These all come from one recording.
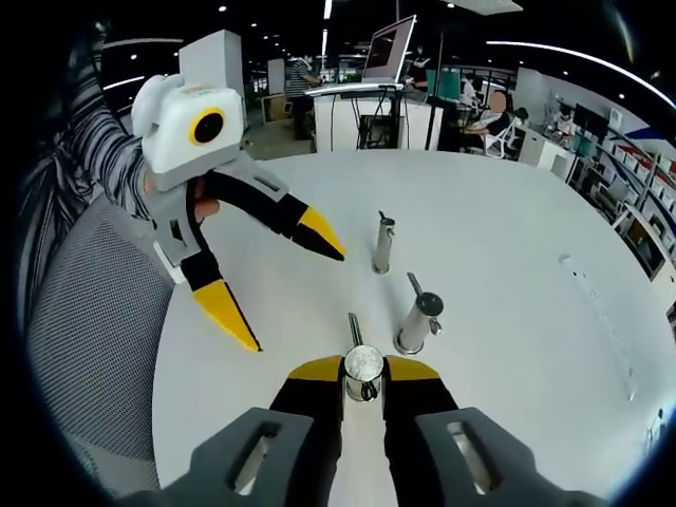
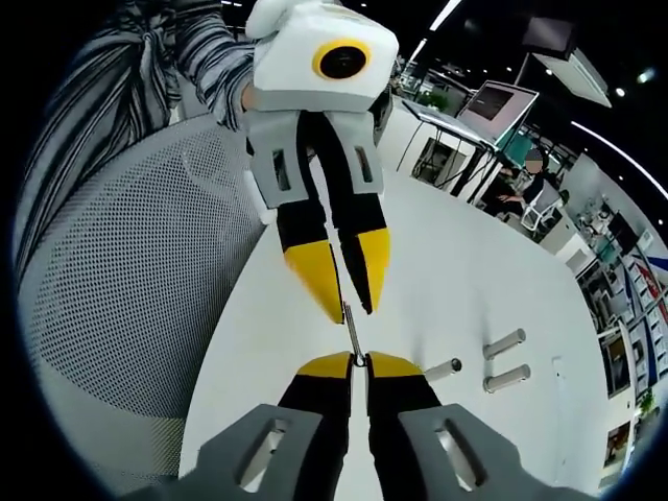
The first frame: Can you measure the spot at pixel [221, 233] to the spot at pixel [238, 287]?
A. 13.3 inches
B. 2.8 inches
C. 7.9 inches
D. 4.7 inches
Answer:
D
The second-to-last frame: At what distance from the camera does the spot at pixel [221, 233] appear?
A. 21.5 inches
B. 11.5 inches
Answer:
B
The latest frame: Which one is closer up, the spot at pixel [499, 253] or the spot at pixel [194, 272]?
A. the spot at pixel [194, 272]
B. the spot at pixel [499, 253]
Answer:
A
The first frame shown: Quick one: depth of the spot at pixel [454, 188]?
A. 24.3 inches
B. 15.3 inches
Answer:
B
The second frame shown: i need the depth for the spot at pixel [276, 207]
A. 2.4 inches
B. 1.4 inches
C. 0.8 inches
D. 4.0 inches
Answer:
D
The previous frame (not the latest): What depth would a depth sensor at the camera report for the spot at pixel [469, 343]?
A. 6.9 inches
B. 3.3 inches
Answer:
A
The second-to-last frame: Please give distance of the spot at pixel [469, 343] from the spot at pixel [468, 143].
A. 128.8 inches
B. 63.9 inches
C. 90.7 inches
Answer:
C
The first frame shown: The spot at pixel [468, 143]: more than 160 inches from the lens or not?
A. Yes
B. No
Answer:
B
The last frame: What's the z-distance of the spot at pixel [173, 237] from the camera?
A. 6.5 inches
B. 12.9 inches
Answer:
A
